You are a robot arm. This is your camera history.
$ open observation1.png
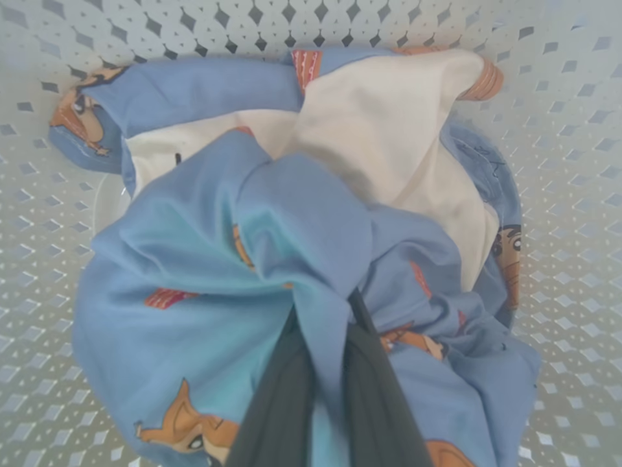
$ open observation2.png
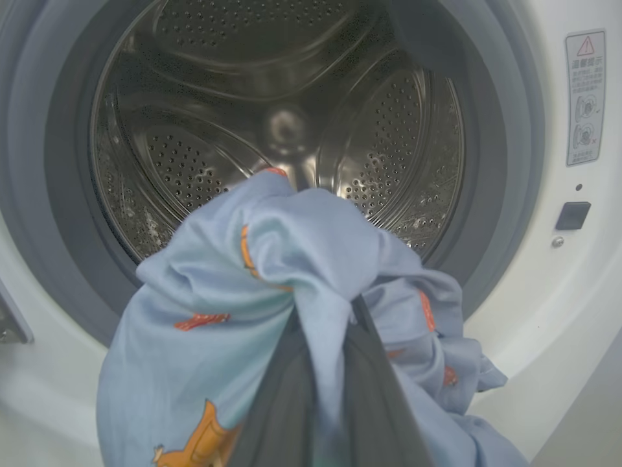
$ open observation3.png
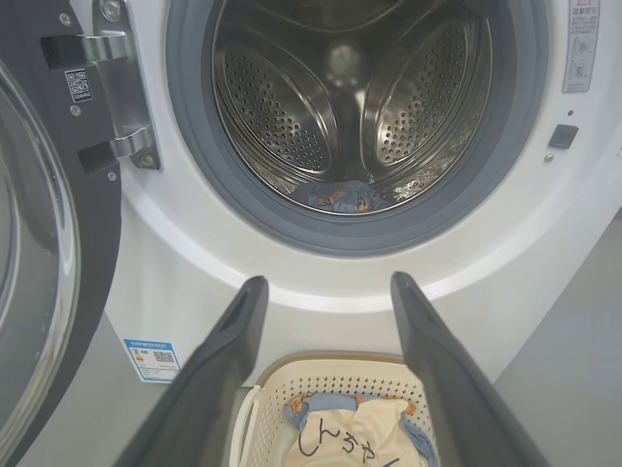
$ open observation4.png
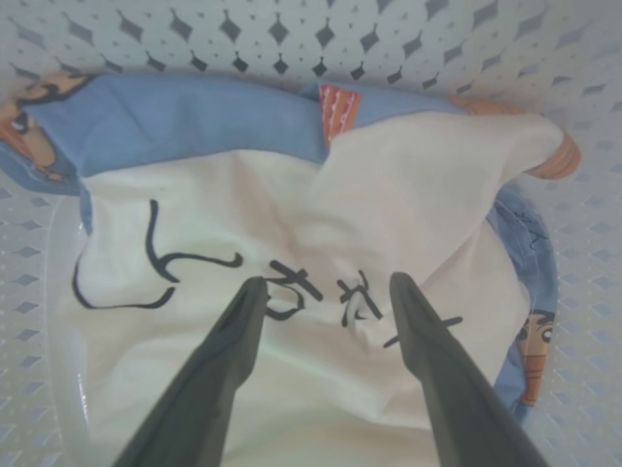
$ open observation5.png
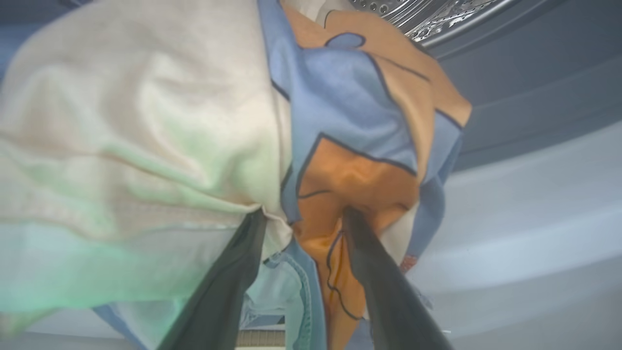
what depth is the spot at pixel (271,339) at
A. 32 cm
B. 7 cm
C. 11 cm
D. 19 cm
D. 19 cm
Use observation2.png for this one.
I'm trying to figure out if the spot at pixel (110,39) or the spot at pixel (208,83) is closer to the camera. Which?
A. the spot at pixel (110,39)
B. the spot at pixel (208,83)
A. the spot at pixel (110,39)
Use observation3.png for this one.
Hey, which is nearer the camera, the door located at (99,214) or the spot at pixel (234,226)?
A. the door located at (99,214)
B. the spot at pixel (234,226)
A. the door located at (99,214)
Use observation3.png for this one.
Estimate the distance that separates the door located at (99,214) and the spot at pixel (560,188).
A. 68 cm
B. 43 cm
B. 43 cm
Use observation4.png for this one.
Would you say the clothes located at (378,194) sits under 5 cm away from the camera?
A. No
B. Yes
A. No
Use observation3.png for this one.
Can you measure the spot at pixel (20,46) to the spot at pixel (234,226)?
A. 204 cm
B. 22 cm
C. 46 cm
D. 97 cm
B. 22 cm
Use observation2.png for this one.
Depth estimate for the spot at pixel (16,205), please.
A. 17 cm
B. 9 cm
A. 17 cm
